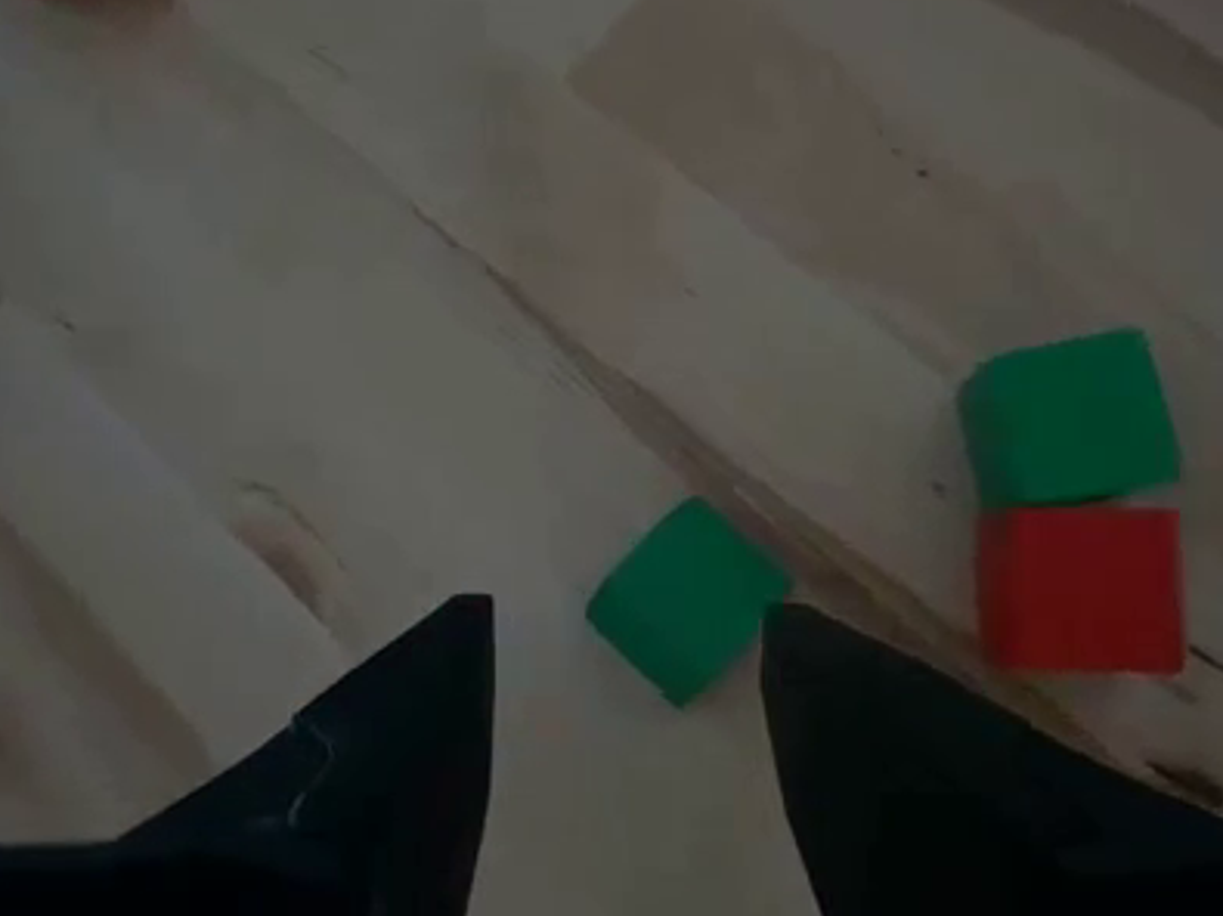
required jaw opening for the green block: 0.04 m
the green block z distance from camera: 0.21 m
